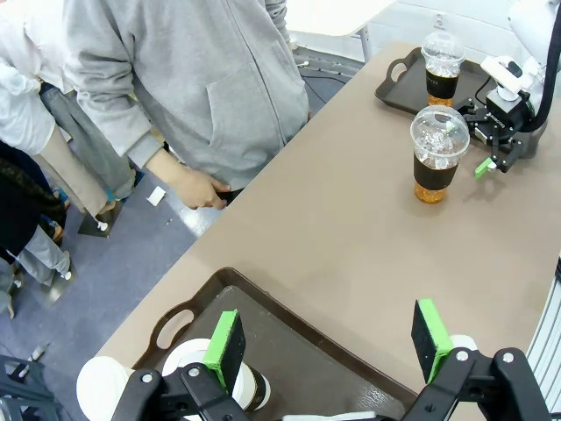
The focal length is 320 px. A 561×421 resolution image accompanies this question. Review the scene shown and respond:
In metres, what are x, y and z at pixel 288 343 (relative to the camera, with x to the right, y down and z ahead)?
(0.013, 0.192, 0.450)

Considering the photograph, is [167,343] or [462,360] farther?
[167,343]

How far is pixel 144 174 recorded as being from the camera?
7.146ft

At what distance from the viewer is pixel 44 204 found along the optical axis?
195.9 cm

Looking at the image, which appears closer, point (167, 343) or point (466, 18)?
point (167, 343)

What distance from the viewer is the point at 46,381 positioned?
4.680ft

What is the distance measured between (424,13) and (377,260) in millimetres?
1996

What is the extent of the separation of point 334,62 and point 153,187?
1.783m

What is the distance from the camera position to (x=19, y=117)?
3.857ft

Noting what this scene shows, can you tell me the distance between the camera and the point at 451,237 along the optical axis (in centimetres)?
47.4

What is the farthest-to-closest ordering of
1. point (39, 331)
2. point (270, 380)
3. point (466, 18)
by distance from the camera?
point (39, 331), point (466, 18), point (270, 380)

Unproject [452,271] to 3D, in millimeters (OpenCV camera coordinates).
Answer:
(271, 88, 444)

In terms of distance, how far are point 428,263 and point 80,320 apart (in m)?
1.961

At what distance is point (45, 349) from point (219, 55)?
2.134 meters

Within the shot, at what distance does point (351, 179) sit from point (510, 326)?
0.387 meters

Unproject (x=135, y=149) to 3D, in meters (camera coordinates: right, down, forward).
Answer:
(-0.283, -0.129, 0.571)

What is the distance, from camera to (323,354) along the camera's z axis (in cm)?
42.8

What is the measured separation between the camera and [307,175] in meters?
0.619

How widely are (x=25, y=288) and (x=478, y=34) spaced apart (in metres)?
3.720

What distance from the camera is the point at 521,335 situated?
0.355 m

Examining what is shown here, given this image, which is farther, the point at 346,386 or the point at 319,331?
the point at 319,331

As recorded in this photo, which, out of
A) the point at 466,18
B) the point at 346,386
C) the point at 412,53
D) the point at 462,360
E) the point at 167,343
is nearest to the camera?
the point at 462,360

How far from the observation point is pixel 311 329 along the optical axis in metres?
0.438
